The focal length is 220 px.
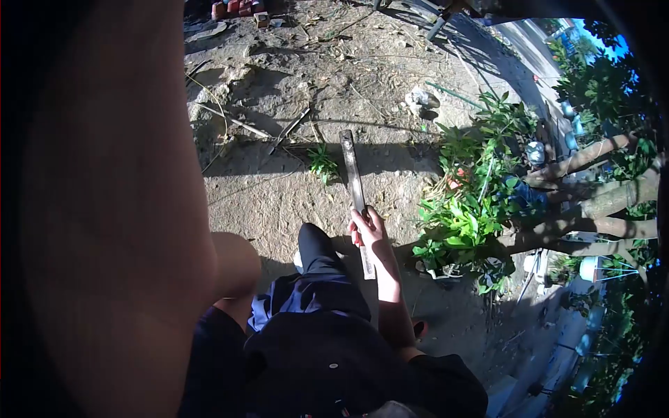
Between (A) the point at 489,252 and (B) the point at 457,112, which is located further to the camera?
(B) the point at 457,112

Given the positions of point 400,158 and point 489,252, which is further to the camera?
point 400,158

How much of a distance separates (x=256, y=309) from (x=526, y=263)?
2908 mm

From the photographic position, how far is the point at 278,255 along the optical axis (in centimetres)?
140.1

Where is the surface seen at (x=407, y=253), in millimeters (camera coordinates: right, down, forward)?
(465, 300, 1575)

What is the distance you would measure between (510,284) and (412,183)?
1.797m

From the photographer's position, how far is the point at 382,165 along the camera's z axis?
1586 mm

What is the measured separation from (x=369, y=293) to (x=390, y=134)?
4.540 ft

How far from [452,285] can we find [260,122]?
6.859 ft

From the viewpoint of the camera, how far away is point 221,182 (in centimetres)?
131.0

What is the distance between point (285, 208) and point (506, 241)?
1.468 meters

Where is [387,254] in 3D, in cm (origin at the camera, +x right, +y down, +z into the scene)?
(8.9, 8.6, 45.1)

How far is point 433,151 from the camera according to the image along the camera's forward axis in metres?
1.738

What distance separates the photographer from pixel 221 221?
1.311 m

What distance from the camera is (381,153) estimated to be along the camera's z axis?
1.611m

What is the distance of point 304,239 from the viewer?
0.833m

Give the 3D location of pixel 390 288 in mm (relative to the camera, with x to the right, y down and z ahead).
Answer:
(97, 164, 451)

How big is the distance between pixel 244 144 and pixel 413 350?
5.029ft

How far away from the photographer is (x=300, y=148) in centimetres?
146.3

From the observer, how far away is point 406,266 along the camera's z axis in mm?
1558
